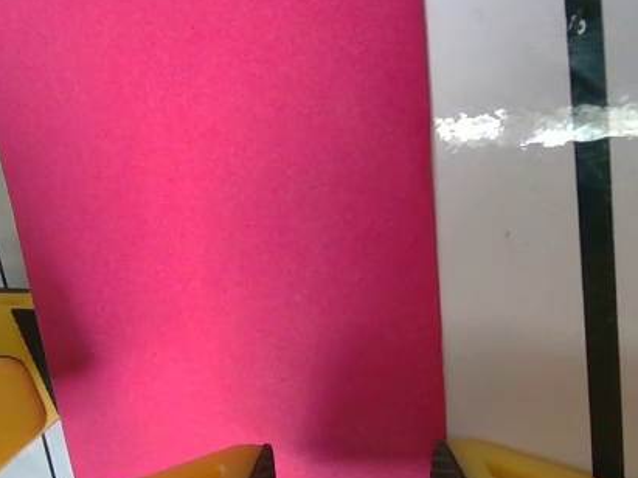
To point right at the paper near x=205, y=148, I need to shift three centimetres left and four centimetres up.
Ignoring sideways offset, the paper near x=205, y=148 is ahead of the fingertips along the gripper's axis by three centimetres.
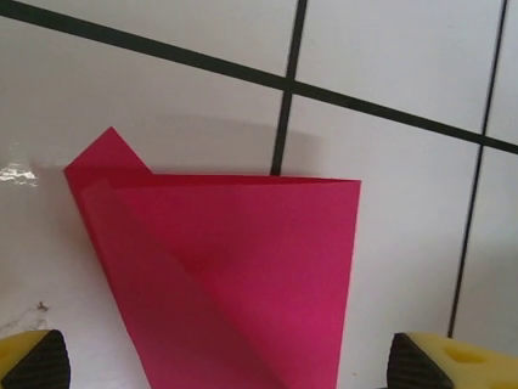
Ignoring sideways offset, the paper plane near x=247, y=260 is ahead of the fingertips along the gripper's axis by four centimetres.
